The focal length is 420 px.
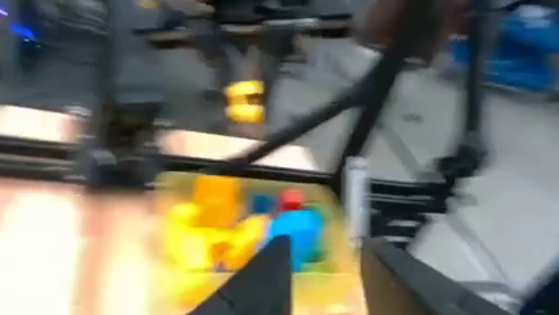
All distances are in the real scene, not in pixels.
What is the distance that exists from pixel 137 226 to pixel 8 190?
0.575ft

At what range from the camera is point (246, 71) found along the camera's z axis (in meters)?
0.356

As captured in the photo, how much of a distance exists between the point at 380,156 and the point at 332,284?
240.5 centimetres

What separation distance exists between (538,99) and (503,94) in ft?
1.350

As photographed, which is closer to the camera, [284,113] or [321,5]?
[321,5]

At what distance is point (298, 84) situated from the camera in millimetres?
3396

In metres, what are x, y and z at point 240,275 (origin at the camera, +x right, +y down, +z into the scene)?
(-0.007, 0.023, 0.080)

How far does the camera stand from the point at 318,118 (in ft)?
2.132

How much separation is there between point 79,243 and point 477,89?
27.16 inches

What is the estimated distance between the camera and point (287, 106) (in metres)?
3.016

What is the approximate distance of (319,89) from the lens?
346.8 cm

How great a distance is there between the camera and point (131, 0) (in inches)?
21.91

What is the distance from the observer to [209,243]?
52.5 cm

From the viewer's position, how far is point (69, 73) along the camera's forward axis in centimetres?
239.5

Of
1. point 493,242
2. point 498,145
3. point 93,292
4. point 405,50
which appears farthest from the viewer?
point 498,145

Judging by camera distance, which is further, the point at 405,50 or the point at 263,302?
the point at 405,50

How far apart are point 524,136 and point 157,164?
4375 millimetres

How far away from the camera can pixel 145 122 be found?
0.591m

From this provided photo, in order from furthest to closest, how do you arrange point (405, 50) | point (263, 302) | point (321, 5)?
point (405, 50) → point (321, 5) → point (263, 302)

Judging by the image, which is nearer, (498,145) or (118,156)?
(118,156)

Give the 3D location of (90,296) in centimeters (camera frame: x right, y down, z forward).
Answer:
(-21.3, 15.7, 47.3)

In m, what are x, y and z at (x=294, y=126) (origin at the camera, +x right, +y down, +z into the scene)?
(0.024, -0.047, 0.656)

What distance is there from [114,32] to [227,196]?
25.5 cm
